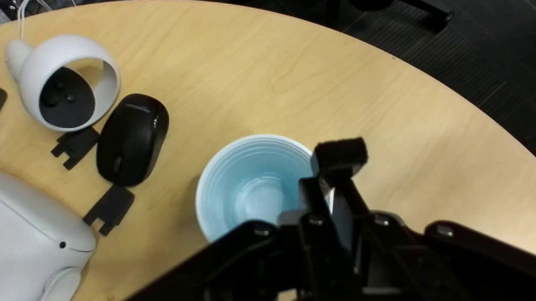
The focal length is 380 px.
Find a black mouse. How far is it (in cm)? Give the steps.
Location: (135, 130)
Endpoints: (115, 183), (147, 96)
Size in the image = √((147 - 115)² + (183 - 96)²) = 93 px
Physical size ≈ 9.4 cm
Depth = focal length · physical size / size in the image = 380 · 9.4 / 93 = 38.4 cm
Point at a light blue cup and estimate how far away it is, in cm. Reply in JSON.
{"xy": [253, 172], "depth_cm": 36.1}
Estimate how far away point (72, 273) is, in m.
0.325
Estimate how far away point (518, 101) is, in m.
1.131
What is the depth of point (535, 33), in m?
1.165
